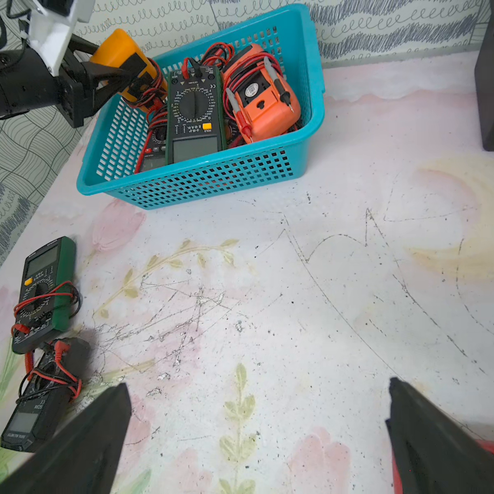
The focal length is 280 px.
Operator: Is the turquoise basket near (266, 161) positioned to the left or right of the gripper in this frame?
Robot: right
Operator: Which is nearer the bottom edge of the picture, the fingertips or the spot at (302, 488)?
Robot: the spot at (302, 488)
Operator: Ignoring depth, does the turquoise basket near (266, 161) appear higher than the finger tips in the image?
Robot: yes
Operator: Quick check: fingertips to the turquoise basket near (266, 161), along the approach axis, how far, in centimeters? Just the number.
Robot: 30.3
